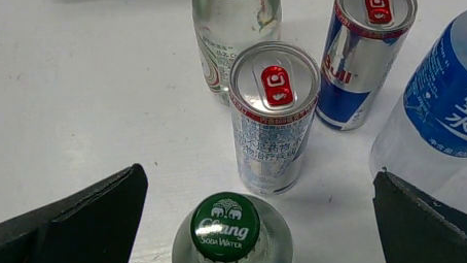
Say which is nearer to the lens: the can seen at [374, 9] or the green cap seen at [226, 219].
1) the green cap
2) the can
1)

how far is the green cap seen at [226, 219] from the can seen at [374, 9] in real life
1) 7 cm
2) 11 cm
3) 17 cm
3)

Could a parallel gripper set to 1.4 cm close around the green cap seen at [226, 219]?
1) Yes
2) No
2)

